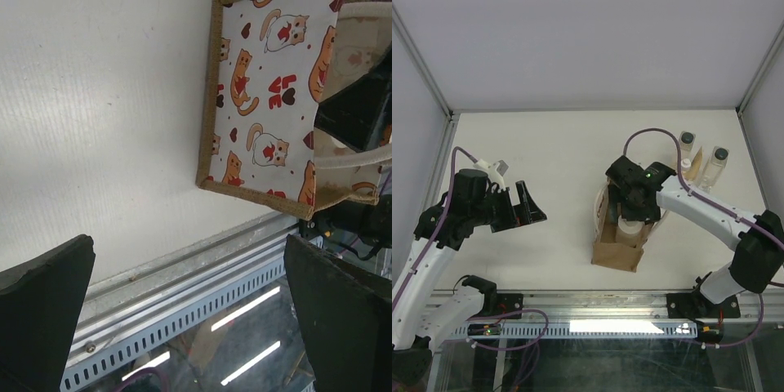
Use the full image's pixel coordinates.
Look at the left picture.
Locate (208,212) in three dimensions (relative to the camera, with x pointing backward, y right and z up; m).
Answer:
(-0.418, 0.016, -0.021)

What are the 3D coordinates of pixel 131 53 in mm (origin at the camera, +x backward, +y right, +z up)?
(-309, -63, 138)

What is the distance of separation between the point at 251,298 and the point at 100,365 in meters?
0.253

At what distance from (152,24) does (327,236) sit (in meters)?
0.472

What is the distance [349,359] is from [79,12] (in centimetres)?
31.2

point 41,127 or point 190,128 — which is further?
point 190,128

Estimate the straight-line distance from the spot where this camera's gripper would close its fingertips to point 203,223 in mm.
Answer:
270

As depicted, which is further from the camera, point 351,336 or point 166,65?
point 166,65

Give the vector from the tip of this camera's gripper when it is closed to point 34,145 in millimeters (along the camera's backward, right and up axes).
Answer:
(-127, -138, 63)

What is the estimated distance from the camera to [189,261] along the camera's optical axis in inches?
16.53

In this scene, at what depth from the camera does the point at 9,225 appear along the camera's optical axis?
27.8cm

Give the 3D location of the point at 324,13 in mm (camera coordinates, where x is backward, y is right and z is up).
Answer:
(-252, 100, 143)

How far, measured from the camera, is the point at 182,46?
1.119ft

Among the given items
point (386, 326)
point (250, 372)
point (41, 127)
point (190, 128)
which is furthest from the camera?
point (250, 372)

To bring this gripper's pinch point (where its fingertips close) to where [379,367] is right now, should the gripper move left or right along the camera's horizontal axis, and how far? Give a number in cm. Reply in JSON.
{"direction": "right", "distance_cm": 4.4}

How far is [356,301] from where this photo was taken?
8.1 centimetres

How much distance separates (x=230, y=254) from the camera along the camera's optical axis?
465mm

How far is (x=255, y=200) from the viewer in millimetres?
324

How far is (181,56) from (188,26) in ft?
0.104

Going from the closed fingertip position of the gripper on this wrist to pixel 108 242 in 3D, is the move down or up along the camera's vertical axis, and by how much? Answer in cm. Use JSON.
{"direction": "down", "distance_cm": 3.1}

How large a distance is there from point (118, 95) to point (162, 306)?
26.1 cm

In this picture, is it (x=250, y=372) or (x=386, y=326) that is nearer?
(x=386, y=326)

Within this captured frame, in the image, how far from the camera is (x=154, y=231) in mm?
374

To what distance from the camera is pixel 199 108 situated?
1.222 feet

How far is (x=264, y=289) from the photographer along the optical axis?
0.535 meters

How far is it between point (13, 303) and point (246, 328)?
50.6cm

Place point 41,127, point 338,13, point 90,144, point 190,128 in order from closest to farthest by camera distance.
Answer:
point 338,13, point 41,127, point 90,144, point 190,128
